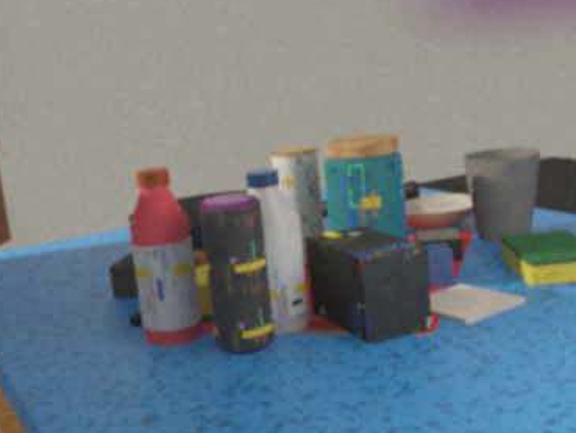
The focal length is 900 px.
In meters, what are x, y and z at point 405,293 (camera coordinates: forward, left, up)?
(0.783, -0.100, -0.066)

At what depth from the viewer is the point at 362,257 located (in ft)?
2.524

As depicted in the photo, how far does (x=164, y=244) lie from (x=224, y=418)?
20.3 centimetres

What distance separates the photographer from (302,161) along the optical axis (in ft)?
3.381

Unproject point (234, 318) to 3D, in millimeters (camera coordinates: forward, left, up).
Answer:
(772, 46, -87)

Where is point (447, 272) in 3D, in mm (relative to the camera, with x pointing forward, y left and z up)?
(917, -159, -57)

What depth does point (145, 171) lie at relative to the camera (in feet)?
2.678

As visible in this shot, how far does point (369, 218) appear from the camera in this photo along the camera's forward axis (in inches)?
36.21

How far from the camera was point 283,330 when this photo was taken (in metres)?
0.824

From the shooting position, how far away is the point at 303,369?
2.409 ft

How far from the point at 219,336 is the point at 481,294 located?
0.852 ft

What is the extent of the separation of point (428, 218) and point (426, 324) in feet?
1.190

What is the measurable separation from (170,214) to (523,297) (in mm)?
334

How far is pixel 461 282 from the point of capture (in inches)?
36.86

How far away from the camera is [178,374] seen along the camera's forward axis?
0.749m

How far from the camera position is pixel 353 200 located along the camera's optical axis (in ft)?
3.015
